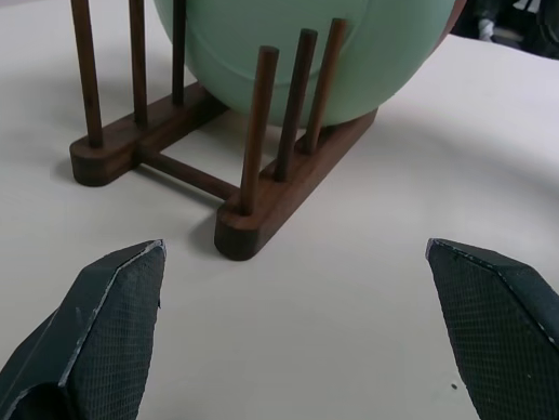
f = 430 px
Need depth of the surface at column 136, row 310 from the camera. Use a full sentence.
The surface at column 136, row 310 is at a depth of 8.1 centimetres.
If you measured from the camera, how much farther would the surface at column 203, row 149 be than the surface at column 258, row 128? Use a full sentence.
The surface at column 203, row 149 sits deeper in the scene than the surface at column 258, row 128, by 10.1 centimetres.
what depth is the surface at column 362, row 46 at
Use a full sentence.
The distance from the camera to the surface at column 362, row 46 is 22.5 centimetres.
The surface at column 124, row 339 and the surface at column 258, row 128: distance? Use a full sentence.
The straight-line distance between the surface at column 124, row 339 and the surface at column 258, row 128 is 12.1 centimetres.
Which is more close to camera, the surface at column 124, row 339 or the surface at column 382, row 33? Use a full sentence.
Between the surface at column 124, row 339 and the surface at column 382, row 33, the one that comes first in depth is the surface at column 124, row 339.
In this picture, how far from the camera is the surface at column 203, row 78? Use a full sentence.
From the viewpoint of this photo, the surface at column 203, row 78 is 28.0 centimetres away.
